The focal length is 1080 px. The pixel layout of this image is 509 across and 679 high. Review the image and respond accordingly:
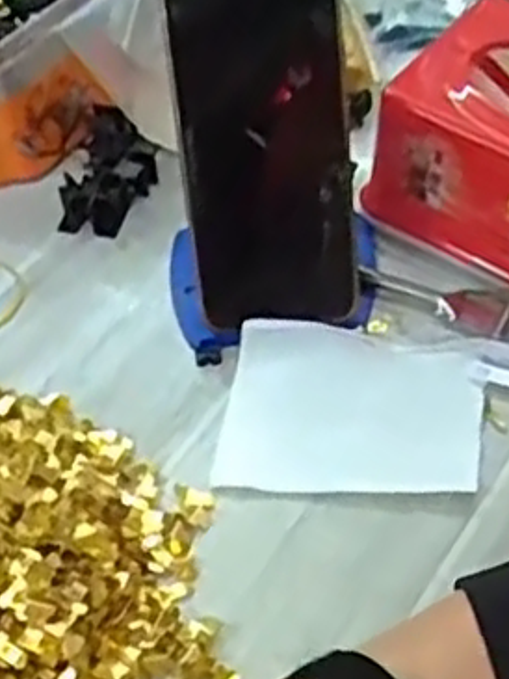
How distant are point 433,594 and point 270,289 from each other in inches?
7.32

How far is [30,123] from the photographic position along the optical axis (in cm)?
61.1

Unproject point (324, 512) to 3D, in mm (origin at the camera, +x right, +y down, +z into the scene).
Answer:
(30, 73, 453)

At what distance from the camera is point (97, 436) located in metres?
0.495

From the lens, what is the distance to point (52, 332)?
55.0 cm

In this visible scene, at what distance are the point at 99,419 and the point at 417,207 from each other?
0.611 ft

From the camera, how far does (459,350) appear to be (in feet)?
1.642

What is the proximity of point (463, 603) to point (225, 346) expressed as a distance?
213 millimetres

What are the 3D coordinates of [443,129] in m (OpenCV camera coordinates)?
(0.086, -0.093, 0.511)

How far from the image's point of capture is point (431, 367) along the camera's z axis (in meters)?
0.499

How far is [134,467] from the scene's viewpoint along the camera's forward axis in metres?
0.475

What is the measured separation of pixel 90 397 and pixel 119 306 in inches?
2.47

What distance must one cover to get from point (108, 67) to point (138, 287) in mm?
113

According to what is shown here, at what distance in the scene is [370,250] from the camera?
1.876 feet

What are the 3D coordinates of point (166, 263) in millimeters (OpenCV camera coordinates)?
(-45, -37, 572)

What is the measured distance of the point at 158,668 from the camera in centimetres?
40.8

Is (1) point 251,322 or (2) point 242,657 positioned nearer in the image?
(2) point 242,657

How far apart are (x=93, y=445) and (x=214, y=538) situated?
0.079 meters

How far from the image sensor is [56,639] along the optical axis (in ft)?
1.285
